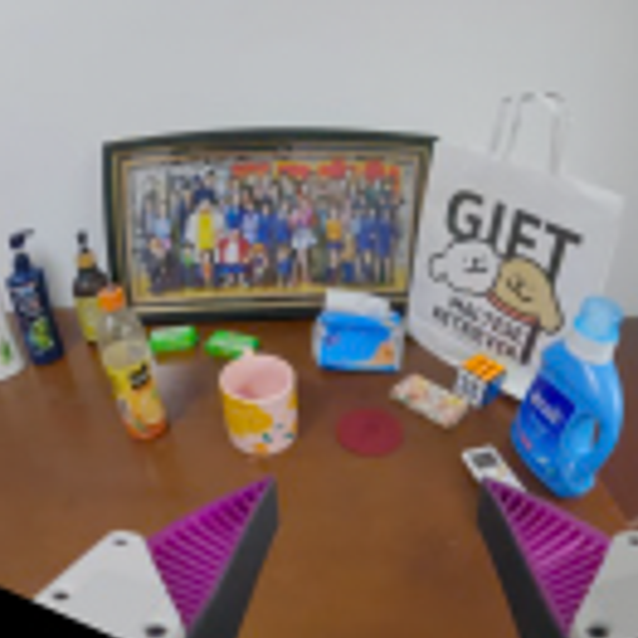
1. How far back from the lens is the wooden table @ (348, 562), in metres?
I'd estimate 0.396 m.
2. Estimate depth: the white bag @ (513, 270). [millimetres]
Roughly 563 mm from the viewpoint.
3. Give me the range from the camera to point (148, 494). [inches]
It's 18.3 in away.
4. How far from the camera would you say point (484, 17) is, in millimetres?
Around 639 mm.
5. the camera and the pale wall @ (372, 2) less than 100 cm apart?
yep
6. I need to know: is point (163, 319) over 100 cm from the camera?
nope
